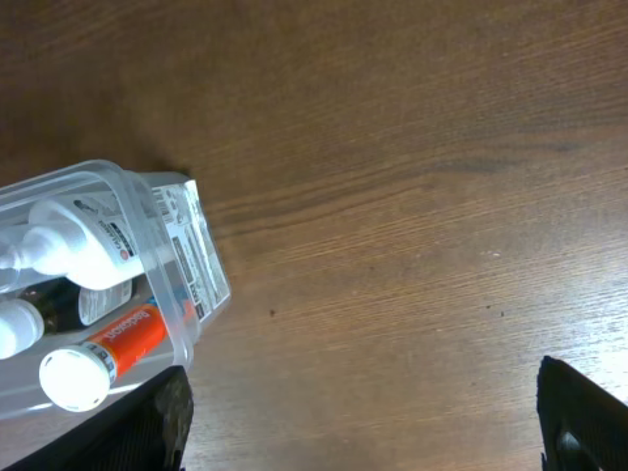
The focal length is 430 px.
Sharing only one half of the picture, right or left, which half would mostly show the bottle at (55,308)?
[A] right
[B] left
B

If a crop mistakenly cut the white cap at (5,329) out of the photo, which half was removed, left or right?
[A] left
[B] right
A

